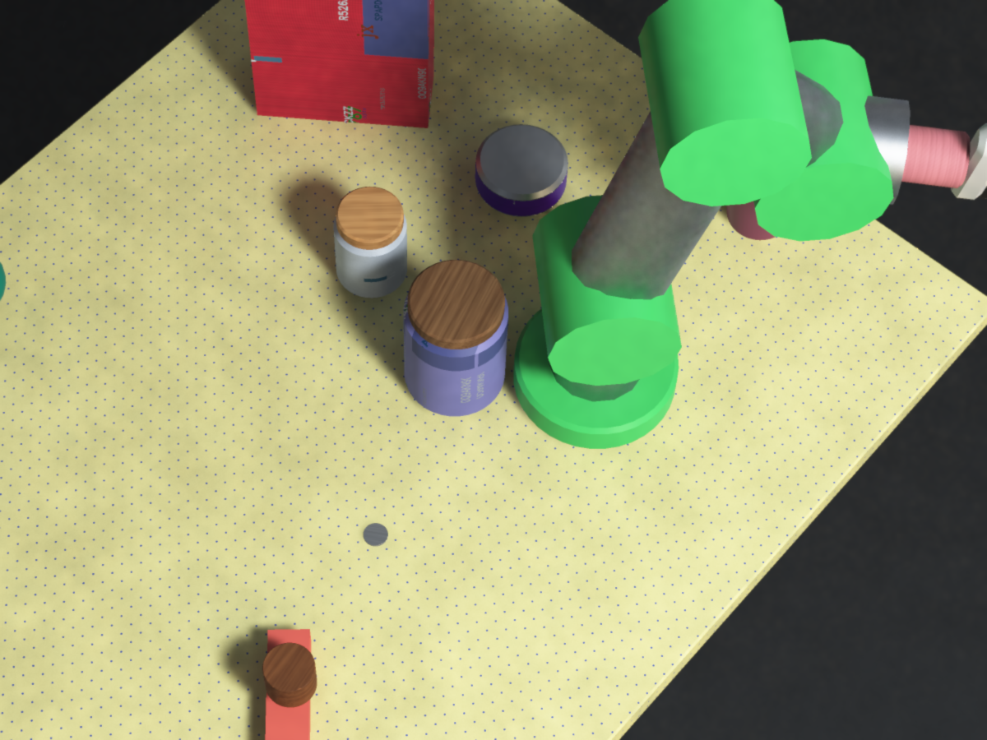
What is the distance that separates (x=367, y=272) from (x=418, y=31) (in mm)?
219

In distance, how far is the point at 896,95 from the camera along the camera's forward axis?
294.1 centimetres

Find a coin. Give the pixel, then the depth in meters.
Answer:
(375, 534), 1.917 meters

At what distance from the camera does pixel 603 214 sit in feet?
5.780

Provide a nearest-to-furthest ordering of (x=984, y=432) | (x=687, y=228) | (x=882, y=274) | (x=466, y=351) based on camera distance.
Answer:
(x=687, y=228)
(x=466, y=351)
(x=882, y=274)
(x=984, y=432)

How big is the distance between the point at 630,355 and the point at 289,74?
1.490 feet

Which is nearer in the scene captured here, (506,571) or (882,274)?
(506,571)

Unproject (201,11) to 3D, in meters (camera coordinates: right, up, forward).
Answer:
(-0.385, 0.473, 2.980)

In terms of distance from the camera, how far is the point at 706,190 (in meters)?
1.646

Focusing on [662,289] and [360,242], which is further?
[360,242]

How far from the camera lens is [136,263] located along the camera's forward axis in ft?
6.715

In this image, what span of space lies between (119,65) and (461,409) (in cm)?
115.7

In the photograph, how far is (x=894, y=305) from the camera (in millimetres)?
2046

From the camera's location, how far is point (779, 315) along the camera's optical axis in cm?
203.8

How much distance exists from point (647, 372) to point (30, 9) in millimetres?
1406

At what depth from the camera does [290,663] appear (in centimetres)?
179.3

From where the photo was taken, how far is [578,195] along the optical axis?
2096mm

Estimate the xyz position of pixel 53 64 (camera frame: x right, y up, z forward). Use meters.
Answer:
(-0.570, 0.396, 2.930)

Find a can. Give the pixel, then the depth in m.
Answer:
(521, 170), 2.066 m
